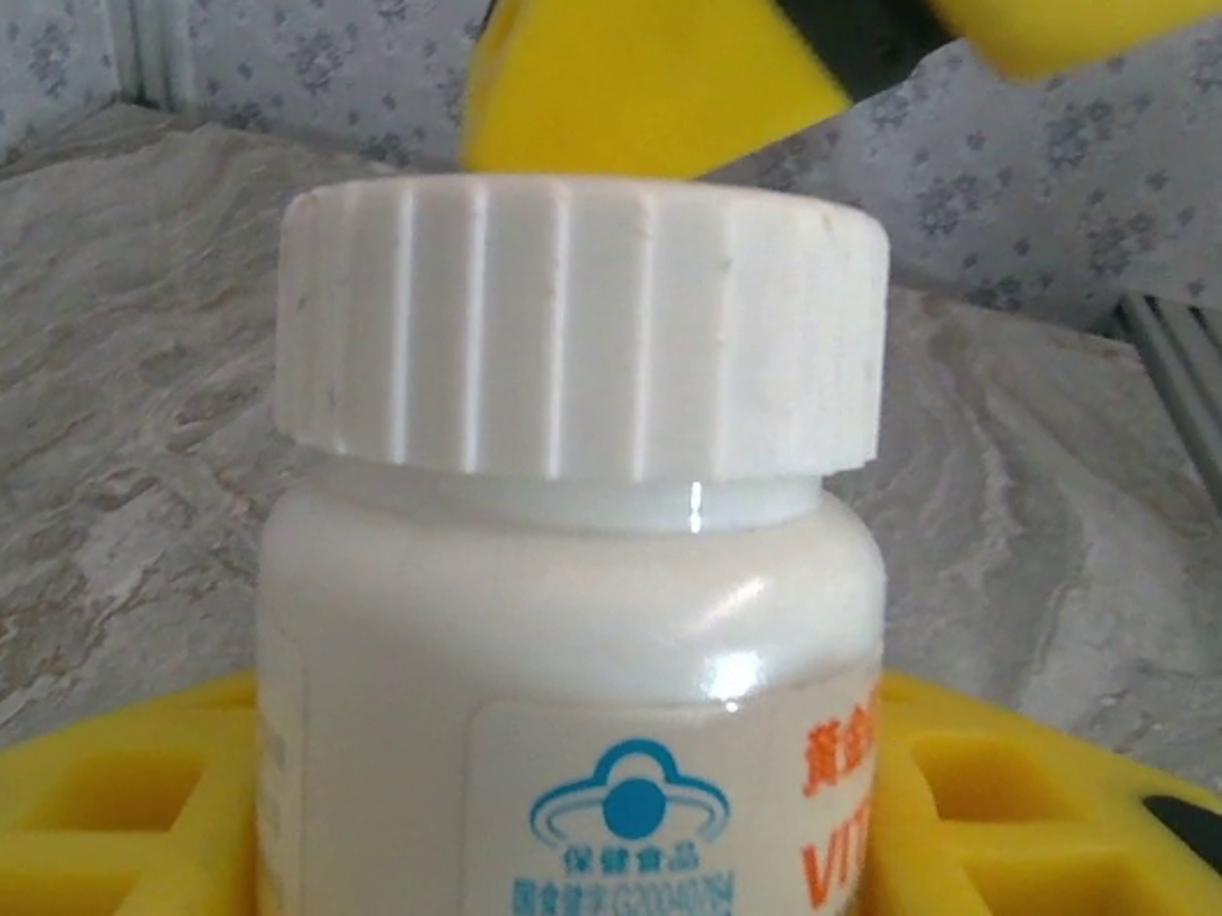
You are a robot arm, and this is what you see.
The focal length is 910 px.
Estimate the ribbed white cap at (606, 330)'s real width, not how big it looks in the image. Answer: Approx. 0.6 inches
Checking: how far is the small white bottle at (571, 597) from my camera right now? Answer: Approx. 1.8 inches
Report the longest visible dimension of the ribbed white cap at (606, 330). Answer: Approx. 1.5 inches
